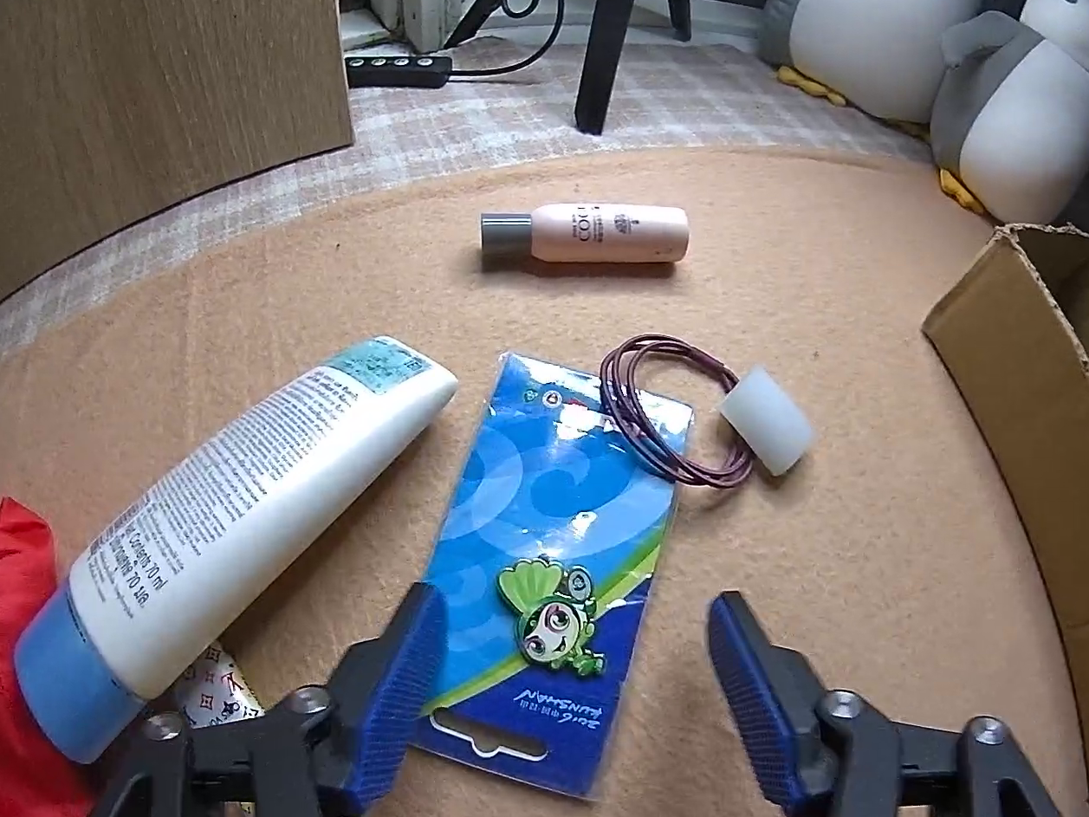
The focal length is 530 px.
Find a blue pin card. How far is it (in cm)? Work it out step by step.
Location: (552, 534)
Edges: (437, 542), (645, 604)
Apparent size = √((645 − 437)² + (604 − 542)²) = 217 px
Physical size ≈ 5.4 cm
Depth = focal length × physical size / apparent size = 530 × 5.4 / 217 = 13.2 cm
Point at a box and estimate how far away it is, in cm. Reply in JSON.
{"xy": [1008, 319], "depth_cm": 15.0}
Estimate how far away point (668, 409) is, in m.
0.16
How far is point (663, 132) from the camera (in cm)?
23.5
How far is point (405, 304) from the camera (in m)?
0.17
